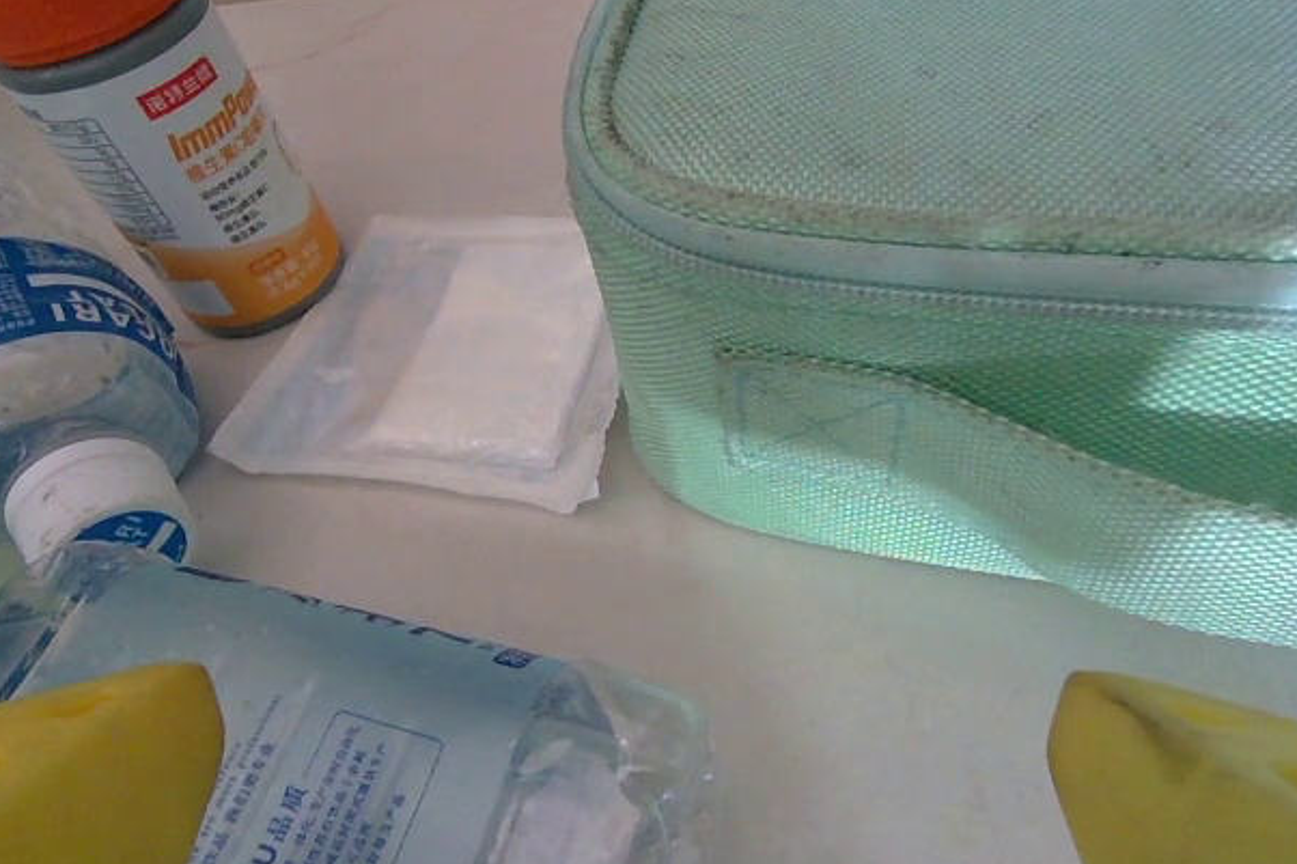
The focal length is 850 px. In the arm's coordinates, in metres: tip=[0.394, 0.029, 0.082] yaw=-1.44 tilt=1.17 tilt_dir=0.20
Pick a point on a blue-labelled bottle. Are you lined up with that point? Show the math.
Blue-labelled bottle: at (70, 388)
Where the gripper would land if lowered vertically: (675, 802)
Gap right in the image ≈ -0.127 m
Gap up in the image ≈ 0.084 m
Image right, in the arm's axes = (cos(yaw), sin(yaw)) = (cos(-1.44), sin(-1.44)) = (0.130, -0.991)
Image up, in the arm's axes = (-sin(yaw), cos(yaw)) = (0.991, 0.130)
Move = gap right × image right + gap up × image up = -0.127 × (0.130, -0.991) + 0.084 × (0.991, 0.130) = (0.067, 0.137) m
Target = tip + move = (0.394, 0.029) + (0.067, 0.137) = (0.461, 0.166) m
Length of the move = √(0.067² + 0.137²) = 0.153 m
Lined up (within 0.02 m)? 0.153 ≥ 0.02, so no
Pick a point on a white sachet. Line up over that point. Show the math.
White sachet: at (447, 356)
Where the gripper would land if lowered vertically: (675, 802)
Gap right in the image ≈ -0.062 m
Gap up in the image ≈ 0.122 m
Image right, in the arm's axes = (cos(yaw), sin(yaw)) = (cos(-1.44), sin(-1.44)) = (0.130, -0.991)
Image up, in the arm's axes = (-sin(yaw), cos(yaw)) = (0.991, 0.130)
Move = gap right × image right + gap up × image up = -0.062 × (0.130, -0.991) + 0.122 × (0.991, 0.130) = (0.113, 0.077) m
Target = tip + move = (0.394, 0.029) + (0.113, 0.077) = (0.507, 0.106) m
Length of the move = √(0.113² + 0.077²) = 0.137 m
Lined up before the move (within 0.02 m)? 0.137 ≥ 0.02, so no
